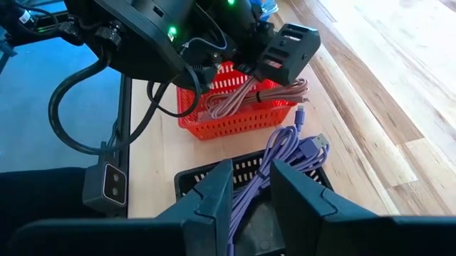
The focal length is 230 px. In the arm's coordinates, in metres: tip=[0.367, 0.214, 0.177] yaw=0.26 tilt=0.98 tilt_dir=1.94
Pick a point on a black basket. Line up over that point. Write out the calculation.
Black basket: at (258, 241)
Spot straight below the gripper: (268, 237)
Gap right in the picture: about -0.011 m
Gap up in the picture: about -0.004 m
Picture right, in the arm's axes = (cos(yaw), sin(yaw)) = (cos(0.26), sin(0.26)) = (0.966, 0.257)
Picture up, in the arm's axes = (-sin(yaw), cos(yaw)) = (-0.257, 0.966)
Move = gap right * picture right + gap up * picture up = -0.011 * (0.966, 0.257) + (-0.004) * (-0.257, 0.966) = (-0.010, -0.007) m
Goal = tip + move = (0.367, 0.214) + (-0.010, -0.007) = (0.357, 0.207) m
Distance to move = sqrt((-0.010)^2 + (-0.007)^2) = 0.012 m
Lined up to begin with (within 0.02 m)? 0.012 < 0.02, so yes
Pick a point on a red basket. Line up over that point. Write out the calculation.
Red basket: at (261, 114)
Spot straight below the gripper: (268, 237)
Gap right in the picture: about 0.005 m (as if seen from straight overhead; perspective puts the point's pixel left of the landing spot)
Gap up in the picture: about 0.138 m
Picture right, in the arm's axes = (cos(yaw), sin(yaw)) = (cos(0.26), sin(0.26)) = (0.966, 0.257)
Picture up, in the arm's axes = (-sin(yaw), cos(yaw)) = (-0.257, 0.966)
Move = gap right * picture right + gap up * picture up = 0.005 * (0.966, 0.257) + 0.138 * (-0.257, 0.966) = (-0.031, 0.135) m
Goal = tip + move = (0.367, 0.214) + (-0.031, 0.135) = (0.336, 0.349) m
Distance to move = sqrt((-0.031)^2 + 0.135^2) = 0.139 m
Lined up to begin with (within 0.02 m)? 0.139 >= 0.02, so no
